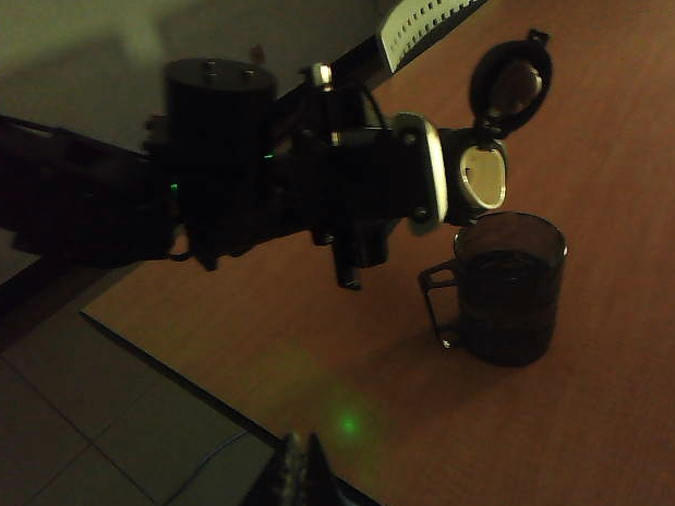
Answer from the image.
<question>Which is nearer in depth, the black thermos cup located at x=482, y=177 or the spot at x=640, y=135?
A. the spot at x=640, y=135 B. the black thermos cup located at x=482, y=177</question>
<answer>B.</answer>
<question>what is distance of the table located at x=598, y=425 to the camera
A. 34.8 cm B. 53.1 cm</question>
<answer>A.</answer>
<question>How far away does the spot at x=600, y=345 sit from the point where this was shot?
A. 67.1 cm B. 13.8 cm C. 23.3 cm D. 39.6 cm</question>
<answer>D.</answer>
